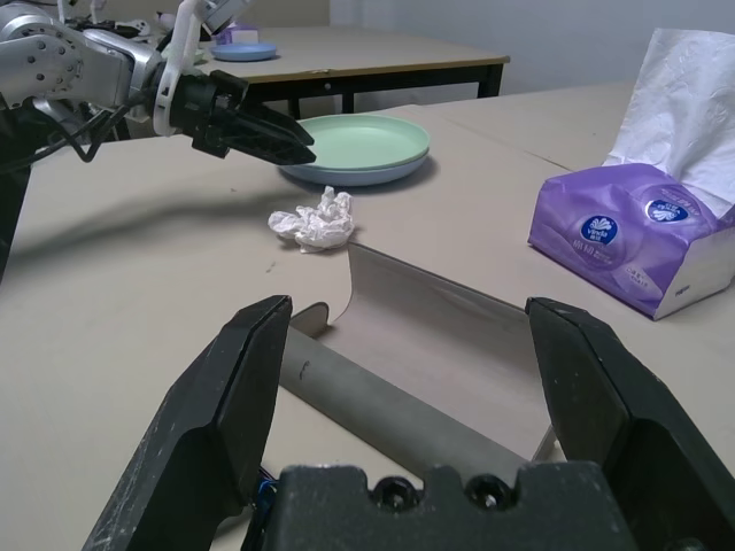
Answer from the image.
Q1. Check which of the surface at (508,204) and the surface at (264,371) is farther from the camera.
1: the surface at (508,204) 2: the surface at (264,371)
A1. 1

Q2. Depth reading at the surface at (587,30)?
1: 74.0 cm 2: 150.1 cm 3: 616.6 cm 4: 304.2 cm
A2. 2

Q3. The surface at (360,373) and the surface at (489,279): distance?
1: 28.7 cm 2: 16.5 cm
A3. 2

Q4. What distance is there between the surface at (587,30) and the surface at (420,317)?
1: 163.3 cm 2: 299.0 cm 3: 89.1 cm
A4. 1

Q5. How far is the surface at (508,204) to the surface at (306,281)?
1: 44.7 cm 2: 24.5 cm
A5. 2

